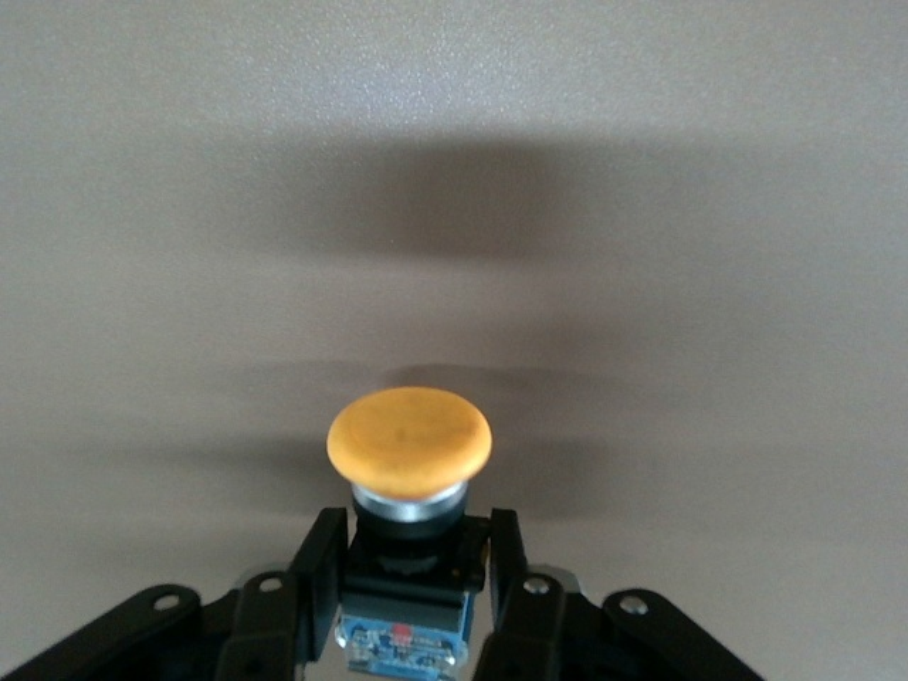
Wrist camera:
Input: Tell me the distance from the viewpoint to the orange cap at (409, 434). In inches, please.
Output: Roughly 5.0 in.
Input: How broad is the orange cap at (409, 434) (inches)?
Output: Roughly 1.5 in.
